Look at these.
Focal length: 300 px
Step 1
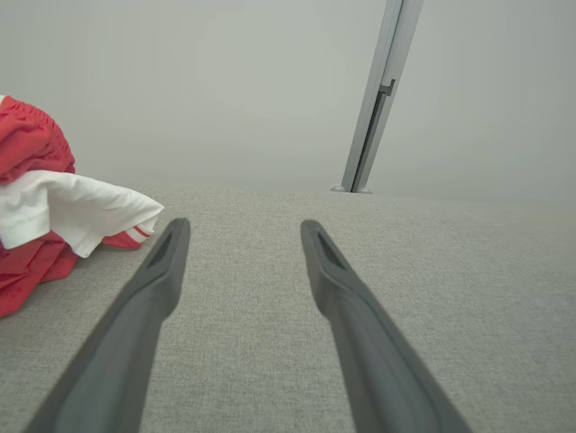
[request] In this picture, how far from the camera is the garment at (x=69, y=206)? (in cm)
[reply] 20.3
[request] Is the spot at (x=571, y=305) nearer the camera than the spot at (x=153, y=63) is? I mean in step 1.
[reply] yep
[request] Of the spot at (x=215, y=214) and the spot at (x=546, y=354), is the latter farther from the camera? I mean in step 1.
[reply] nope
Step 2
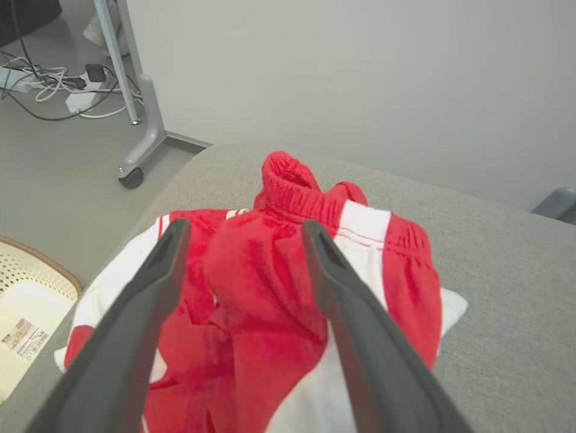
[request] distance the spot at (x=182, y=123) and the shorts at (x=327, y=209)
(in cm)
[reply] 76.4
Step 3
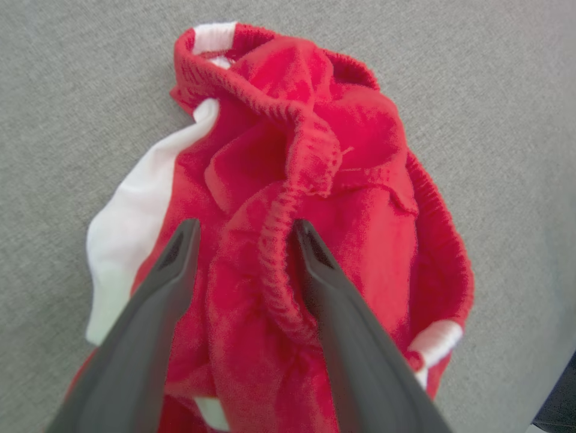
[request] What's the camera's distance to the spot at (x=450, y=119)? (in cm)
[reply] 19.6
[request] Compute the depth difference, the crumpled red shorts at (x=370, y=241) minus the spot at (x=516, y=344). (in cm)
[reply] -10.6
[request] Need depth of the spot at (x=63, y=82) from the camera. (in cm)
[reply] 12.1
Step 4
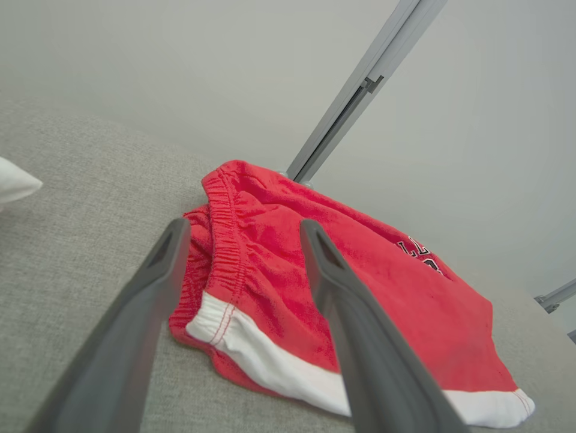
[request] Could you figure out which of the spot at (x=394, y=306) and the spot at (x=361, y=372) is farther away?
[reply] spot at (x=394, y=306)
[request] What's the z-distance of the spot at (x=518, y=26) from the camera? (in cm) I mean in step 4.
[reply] 52.9
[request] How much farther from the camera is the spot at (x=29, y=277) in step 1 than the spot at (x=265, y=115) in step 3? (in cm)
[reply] 9.7
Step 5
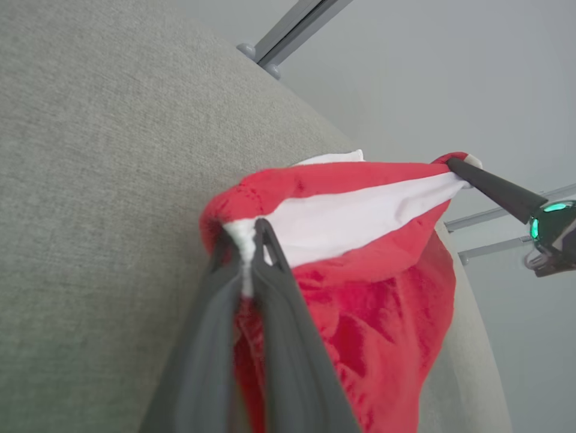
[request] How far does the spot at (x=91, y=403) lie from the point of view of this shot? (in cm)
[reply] 8.8
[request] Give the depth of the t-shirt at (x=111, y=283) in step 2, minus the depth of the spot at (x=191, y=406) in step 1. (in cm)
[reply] 6.4
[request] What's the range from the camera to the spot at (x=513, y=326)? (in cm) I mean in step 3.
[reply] 21.2
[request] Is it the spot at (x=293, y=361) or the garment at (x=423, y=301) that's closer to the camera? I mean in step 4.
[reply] spot at (x=293, y=361)
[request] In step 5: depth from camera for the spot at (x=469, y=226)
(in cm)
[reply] 122.4
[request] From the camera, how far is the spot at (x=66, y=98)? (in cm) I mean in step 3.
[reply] 12.1
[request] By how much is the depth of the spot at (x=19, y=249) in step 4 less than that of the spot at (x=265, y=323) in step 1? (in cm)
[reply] 8.7
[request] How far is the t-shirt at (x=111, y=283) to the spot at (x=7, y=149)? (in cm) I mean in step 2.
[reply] 106.0
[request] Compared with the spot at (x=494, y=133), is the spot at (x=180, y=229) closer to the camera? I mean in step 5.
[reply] yep
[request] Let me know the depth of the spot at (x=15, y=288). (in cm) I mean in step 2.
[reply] 54.8
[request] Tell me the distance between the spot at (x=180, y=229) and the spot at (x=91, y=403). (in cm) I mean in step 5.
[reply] 7.2
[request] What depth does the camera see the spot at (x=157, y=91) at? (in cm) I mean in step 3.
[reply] 13.4
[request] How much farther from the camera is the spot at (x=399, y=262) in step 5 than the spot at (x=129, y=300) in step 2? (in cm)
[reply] 13.1
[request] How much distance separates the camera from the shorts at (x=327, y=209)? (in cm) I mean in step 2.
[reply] 13.4
